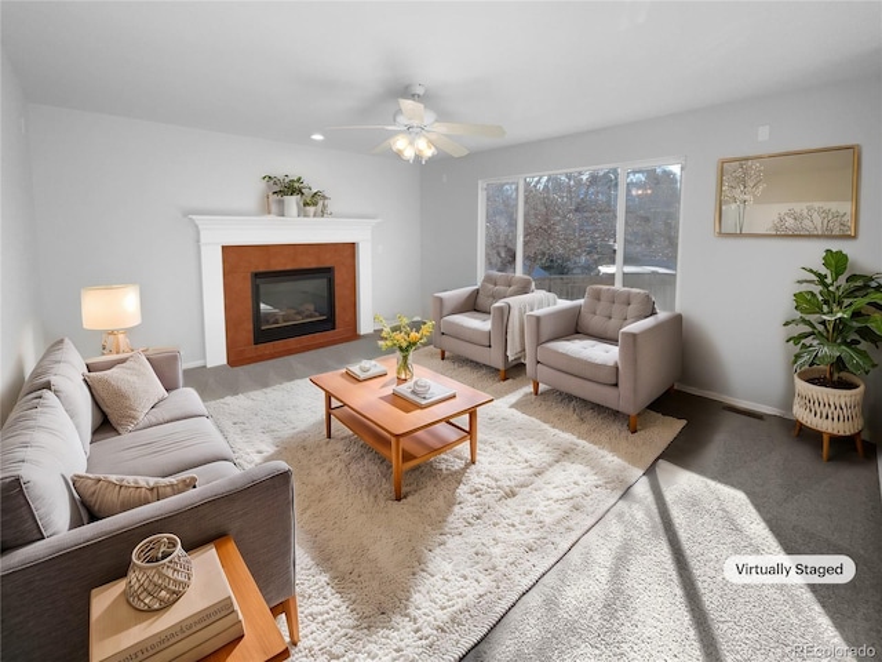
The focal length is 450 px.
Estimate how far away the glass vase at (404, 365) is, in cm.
311.1
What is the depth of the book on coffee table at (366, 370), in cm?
319.3
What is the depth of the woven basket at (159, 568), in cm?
110.3
